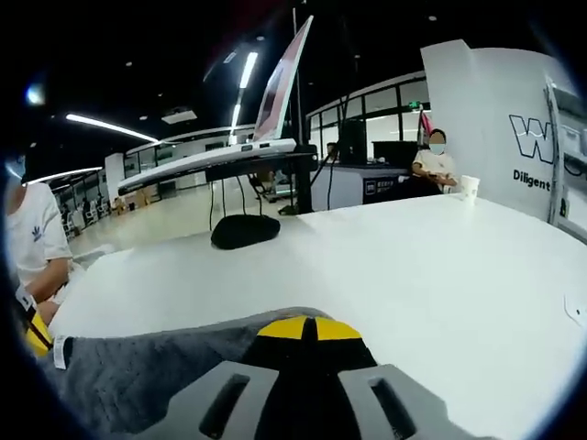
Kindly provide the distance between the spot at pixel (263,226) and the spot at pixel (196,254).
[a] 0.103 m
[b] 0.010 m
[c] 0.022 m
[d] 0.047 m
[a] 0.103 m
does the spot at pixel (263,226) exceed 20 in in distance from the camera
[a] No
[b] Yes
[a] No
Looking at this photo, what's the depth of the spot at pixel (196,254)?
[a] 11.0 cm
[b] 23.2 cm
[b] 23.2 cm
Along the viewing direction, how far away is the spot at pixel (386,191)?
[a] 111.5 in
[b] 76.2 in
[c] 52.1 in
[b] 76.2 in
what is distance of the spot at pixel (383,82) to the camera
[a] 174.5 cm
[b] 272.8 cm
[b] 272.8 cm
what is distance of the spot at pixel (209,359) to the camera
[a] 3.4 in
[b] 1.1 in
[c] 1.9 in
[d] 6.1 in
[a] 3.4 in
